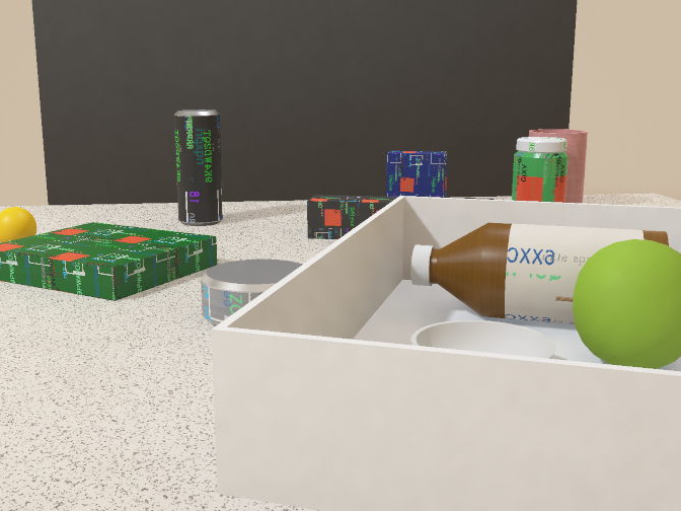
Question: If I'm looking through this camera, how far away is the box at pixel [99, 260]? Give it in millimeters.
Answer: 658

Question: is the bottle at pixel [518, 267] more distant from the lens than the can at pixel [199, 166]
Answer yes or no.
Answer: No

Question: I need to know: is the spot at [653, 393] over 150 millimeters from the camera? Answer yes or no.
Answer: Yes

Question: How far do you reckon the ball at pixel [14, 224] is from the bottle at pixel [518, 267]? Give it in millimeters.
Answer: 523

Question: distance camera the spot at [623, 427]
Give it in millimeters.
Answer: 295

